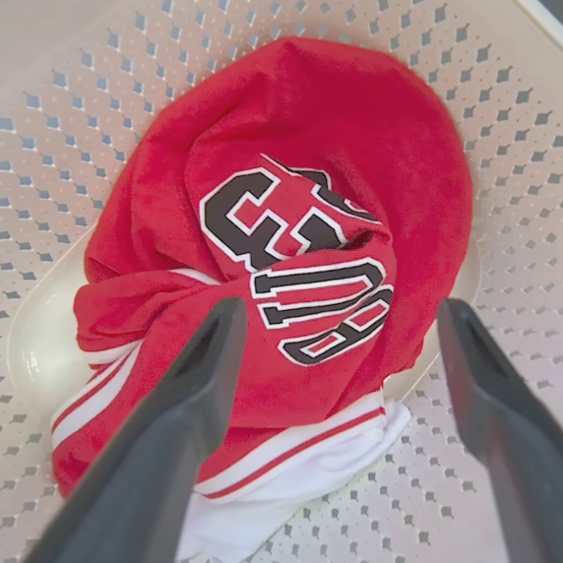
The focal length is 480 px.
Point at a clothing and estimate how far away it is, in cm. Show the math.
Position in the image: (288, 207)
Edges: (224, 503), (317, 42)
Span in the image = sqrt((317 - 224)^2 + (503 - 42)^2) = 470 px
True span ≈ 21.5 cm
Distance = focal length * true span / span in the image = 480 * 21.5 / 470 = 22.0 cm
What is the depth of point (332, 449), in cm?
22.0
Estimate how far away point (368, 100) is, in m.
0.222
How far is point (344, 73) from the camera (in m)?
0.220
